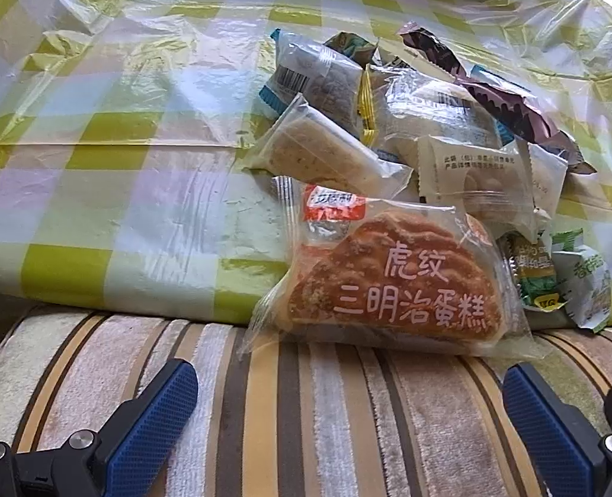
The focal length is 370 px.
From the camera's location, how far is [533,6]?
434 millimetres

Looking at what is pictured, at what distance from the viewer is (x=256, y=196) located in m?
0.198

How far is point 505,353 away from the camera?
0.143 m

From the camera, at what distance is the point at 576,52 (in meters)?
0.390

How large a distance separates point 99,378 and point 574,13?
0.756 metres

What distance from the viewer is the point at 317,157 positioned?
0.613 ft

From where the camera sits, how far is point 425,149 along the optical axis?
7.40 inches

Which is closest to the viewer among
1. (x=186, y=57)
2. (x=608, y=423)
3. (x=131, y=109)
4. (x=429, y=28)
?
(x=608, y=423)

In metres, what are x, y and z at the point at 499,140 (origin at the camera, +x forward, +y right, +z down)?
(0.195, 0.117, -0.068)

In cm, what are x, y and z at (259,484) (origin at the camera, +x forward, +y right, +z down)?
(9.6, -1.6, 7.2)

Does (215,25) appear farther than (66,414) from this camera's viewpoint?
Yes

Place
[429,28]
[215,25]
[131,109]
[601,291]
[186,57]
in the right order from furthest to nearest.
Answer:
[429,28] → [215,25] → [186,57] → [131,109] → [601,291]

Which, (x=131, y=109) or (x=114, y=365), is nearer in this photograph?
(x=114, y=365)

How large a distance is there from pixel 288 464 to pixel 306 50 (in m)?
0.221

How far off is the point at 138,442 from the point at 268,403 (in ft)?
0.183

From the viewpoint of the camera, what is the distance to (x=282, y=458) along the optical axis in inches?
4.08

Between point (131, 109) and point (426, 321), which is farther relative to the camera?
point (131, 109)

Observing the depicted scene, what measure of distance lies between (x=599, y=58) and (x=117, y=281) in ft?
2.137

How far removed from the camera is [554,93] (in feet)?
1.182

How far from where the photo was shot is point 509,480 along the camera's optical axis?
93 mm

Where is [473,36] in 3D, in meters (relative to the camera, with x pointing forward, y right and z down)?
(0.408, 0.223, -0.300)

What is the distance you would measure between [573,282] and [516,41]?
439 mm

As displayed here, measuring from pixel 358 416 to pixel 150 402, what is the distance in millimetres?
71
